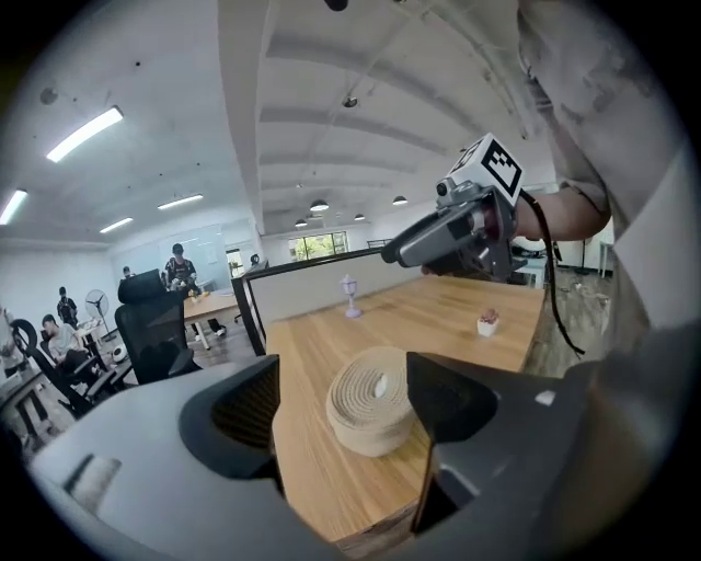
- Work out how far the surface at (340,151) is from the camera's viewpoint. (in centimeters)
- 410cm
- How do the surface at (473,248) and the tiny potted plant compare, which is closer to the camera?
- The surface at (473,248)
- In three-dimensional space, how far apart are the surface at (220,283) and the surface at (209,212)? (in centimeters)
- 229cm
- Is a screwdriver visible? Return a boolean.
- False
